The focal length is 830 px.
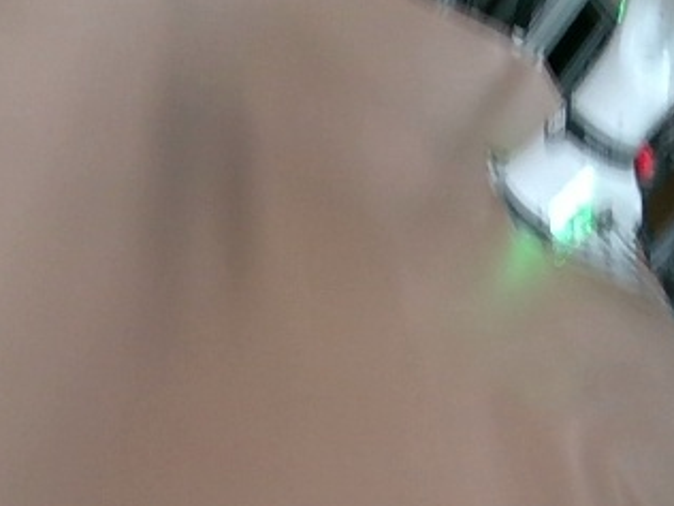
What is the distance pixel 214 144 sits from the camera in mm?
899

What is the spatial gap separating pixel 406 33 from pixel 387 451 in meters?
0.954

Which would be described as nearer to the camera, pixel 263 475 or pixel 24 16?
pixel 263 475

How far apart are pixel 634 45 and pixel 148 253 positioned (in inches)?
27.07

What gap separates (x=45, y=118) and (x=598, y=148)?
0.710m

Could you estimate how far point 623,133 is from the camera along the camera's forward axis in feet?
3.639

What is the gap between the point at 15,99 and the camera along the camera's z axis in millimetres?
786

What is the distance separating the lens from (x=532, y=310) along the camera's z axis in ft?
3.163

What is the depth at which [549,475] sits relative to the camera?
29.75 inches

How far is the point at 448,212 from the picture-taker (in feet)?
3.428

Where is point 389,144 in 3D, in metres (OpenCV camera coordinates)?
(0.067, -0.141, 1.106)

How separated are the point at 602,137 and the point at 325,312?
0.537m

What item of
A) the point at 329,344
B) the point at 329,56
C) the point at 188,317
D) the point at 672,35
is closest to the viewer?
the point at 188,317

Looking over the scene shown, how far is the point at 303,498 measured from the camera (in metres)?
0.598

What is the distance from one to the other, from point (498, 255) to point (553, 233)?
0.499 ft

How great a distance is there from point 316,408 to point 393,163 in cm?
47.3

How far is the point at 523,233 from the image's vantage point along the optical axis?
3.621 ft

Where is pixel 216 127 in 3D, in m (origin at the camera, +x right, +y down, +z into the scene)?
(-0.135, -0.139, 0.925)

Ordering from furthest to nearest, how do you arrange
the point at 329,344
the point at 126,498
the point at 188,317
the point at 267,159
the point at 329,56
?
the point at 329,56
the point at 267,159
the point at 329,344
the point at 188,317
the point at 126,498

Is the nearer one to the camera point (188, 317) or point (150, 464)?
point (150, 464)

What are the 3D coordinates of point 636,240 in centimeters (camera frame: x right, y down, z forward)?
(45.0, -1.7, 127.3)

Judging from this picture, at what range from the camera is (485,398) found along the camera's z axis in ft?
2.607

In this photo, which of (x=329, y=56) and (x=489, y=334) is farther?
(x=329, y=56)
